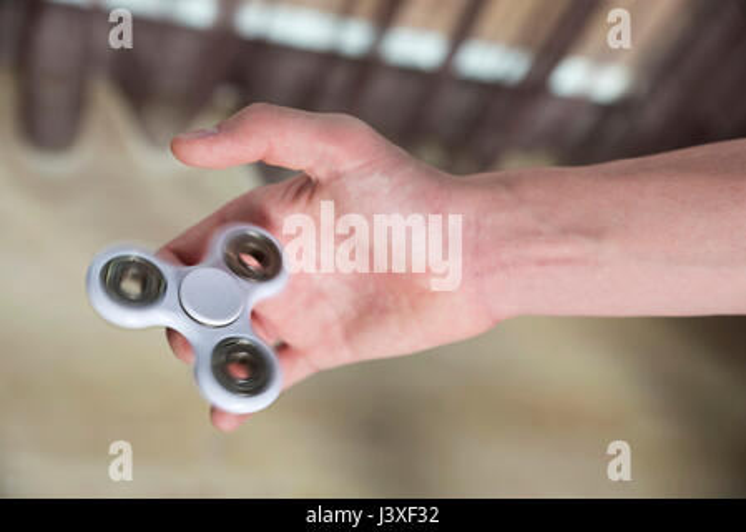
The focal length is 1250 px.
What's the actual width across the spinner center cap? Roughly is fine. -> 0.02 m
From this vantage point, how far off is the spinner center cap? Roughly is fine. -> 0.42 m
